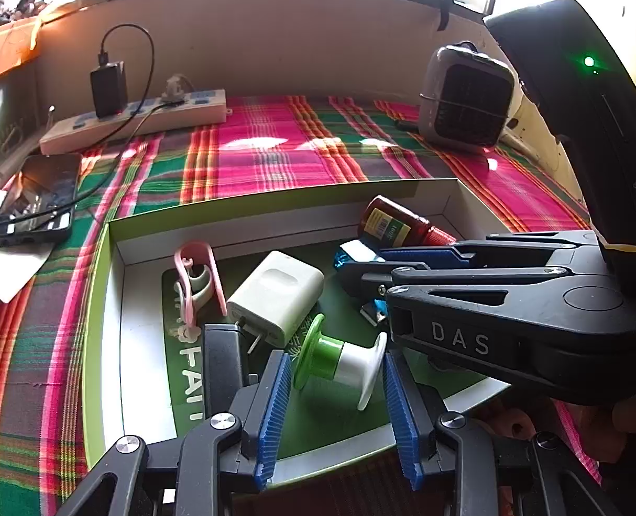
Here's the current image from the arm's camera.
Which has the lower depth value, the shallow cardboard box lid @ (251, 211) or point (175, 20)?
the shallow cardboard box lid @ (251, 211)

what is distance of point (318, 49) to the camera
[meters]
0.444 m

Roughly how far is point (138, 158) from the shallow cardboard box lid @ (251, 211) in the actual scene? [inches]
7.4 in

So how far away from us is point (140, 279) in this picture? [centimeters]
17.0 cm

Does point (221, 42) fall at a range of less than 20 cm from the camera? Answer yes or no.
no

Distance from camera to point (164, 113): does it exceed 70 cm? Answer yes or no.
no

